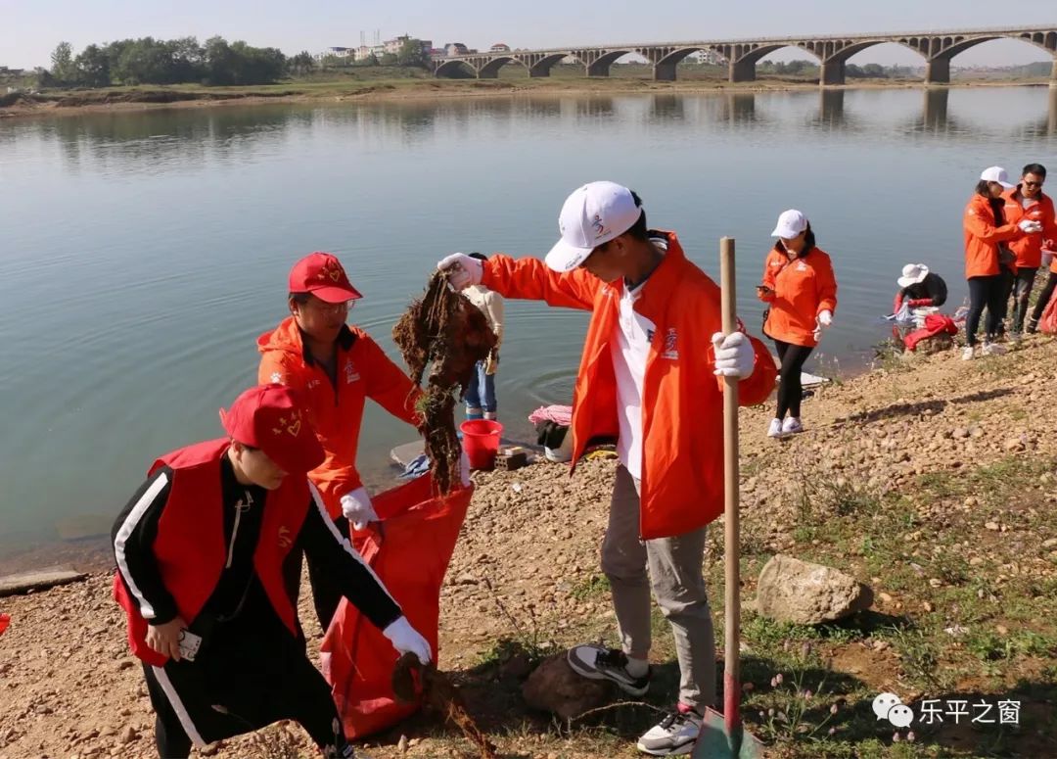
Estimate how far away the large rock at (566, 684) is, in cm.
390.0
